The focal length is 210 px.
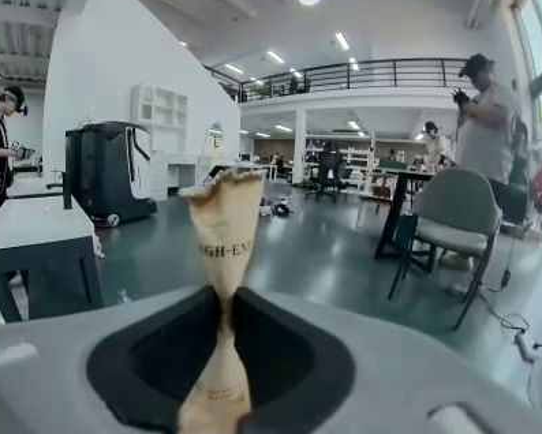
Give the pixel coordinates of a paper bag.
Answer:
(221, 231)

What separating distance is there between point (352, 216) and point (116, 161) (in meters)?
3.207

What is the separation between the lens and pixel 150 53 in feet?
7.939

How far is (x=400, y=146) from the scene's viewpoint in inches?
286.61

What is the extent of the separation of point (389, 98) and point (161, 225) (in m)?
5.780

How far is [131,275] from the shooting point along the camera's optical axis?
108.7 cm

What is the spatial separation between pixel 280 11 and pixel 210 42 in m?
3.020

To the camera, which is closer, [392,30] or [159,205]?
[159,205]

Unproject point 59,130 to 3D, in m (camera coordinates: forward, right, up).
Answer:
(1.321, -2.176, 0.847)

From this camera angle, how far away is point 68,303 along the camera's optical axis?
561 mm

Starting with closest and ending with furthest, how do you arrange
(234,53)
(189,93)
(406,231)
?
1. (406,231)
2. (189,93)
3. (234,53)

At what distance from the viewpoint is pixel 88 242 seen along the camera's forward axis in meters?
0.557

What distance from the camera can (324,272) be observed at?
152.4 cm

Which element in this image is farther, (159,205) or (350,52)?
(350,52)

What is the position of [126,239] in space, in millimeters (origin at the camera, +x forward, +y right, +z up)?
(1514, -1230, -233)

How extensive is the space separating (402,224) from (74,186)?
3536 millimetres

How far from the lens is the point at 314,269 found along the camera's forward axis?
155.6 centimetres

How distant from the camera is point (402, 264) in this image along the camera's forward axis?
3.997 feet
